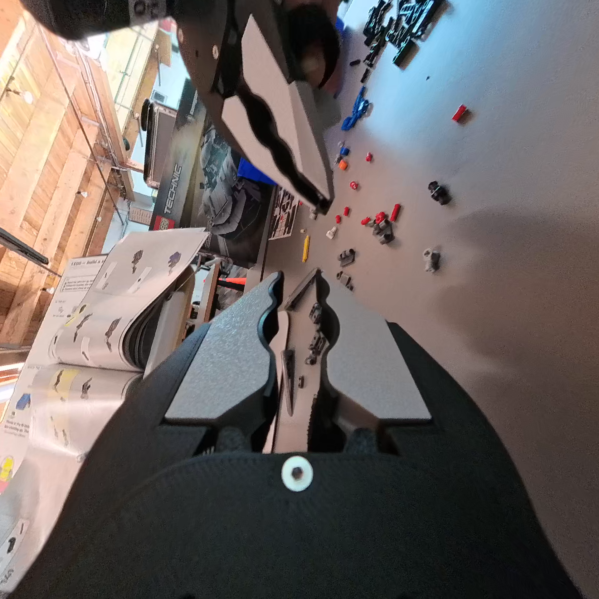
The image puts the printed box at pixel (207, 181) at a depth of 62.4 centimetres.
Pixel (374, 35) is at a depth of 34.1 centimetres.
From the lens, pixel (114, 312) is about 35.6 centimetres away.
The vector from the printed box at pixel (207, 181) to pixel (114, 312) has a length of 41.1 centimetres.
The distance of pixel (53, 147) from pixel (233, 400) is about 666.1 centimetres.
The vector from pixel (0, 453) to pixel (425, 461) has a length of 61.7 centimetres.
